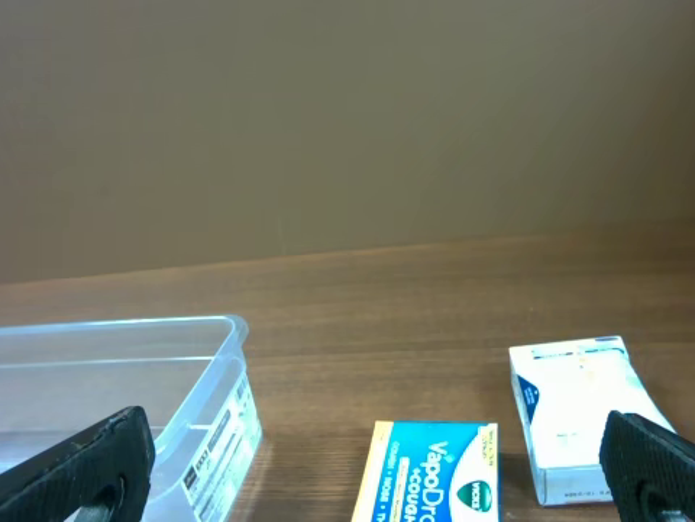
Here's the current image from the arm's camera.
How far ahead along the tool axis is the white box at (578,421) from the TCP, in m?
0.138 m
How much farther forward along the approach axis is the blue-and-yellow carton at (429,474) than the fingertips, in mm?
122 mm
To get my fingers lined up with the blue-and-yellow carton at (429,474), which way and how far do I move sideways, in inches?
0.9 in right
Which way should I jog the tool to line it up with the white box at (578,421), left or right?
right
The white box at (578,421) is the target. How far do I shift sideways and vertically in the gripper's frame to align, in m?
0.109 m right; 0.128 m down
